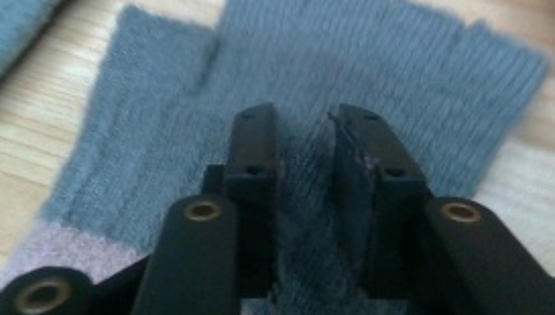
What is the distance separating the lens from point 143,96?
104 mm

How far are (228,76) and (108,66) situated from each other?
42 millimetres

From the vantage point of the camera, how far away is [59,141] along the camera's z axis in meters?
0.126

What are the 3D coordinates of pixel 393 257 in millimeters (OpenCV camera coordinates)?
(19, 16, 75)

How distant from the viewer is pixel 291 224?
9.6 centimetres

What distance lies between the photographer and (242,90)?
0.106m

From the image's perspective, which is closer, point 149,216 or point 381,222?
point 381,222

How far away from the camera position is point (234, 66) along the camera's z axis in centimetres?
10.9

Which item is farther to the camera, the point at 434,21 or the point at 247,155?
the point at 434,21

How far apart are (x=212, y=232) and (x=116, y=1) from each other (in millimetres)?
110

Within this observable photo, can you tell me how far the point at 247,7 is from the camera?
0.118 metres

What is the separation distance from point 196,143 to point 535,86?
0.095 metres

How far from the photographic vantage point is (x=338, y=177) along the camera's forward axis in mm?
93

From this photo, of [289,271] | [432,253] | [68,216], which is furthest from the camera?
[68,216]

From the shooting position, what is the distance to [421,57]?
0.106m

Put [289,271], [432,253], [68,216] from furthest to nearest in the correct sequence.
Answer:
1. [68,216]
2. [289,271]
3. [432,253]

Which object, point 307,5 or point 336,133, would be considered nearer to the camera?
point 336,133

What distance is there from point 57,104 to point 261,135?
0.255 feet

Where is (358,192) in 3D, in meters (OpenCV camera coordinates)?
(0.014, 0.006, 0.080)

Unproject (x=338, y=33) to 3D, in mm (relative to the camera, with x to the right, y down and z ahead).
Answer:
(15, -32, 111)

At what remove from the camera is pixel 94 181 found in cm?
11.1

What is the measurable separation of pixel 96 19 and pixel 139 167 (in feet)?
0.225

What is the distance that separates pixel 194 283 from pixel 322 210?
0.152 ft
